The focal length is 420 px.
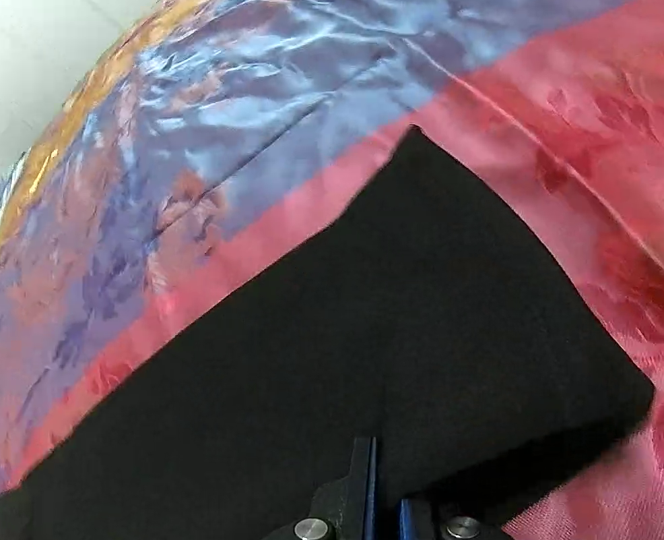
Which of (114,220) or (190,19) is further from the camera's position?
(190,19)

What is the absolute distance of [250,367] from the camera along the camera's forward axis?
0.162 meters

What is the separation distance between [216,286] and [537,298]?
18.7cm

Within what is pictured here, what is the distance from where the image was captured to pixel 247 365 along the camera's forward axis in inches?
6.44

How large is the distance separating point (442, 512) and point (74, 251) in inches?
19.32

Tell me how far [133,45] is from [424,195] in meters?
1.017

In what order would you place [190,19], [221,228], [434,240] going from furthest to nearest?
[190,19] → [221,228] → [434,240]

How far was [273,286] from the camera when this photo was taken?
0.180 meters

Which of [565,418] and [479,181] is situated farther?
[479,181]

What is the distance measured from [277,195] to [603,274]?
0.184m

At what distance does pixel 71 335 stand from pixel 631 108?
1.520ft

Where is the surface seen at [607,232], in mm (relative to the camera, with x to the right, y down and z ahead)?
(102, -18, 132)

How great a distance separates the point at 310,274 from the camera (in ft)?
0.561

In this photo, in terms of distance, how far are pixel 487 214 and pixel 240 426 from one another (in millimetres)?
121

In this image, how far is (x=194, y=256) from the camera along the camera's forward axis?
272mm

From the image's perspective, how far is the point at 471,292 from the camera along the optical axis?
126mm

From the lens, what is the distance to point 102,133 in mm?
566

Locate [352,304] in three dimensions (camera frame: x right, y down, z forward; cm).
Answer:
(0.7, 1.2, 15.0)

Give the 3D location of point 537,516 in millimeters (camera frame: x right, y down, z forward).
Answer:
(56, 67, 90)

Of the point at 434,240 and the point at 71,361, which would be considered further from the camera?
the point at 71,361

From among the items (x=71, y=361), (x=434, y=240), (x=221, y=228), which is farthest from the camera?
(x=71, y=361)

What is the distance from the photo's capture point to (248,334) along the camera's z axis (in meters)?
0.172

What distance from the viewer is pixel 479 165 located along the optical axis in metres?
0.180
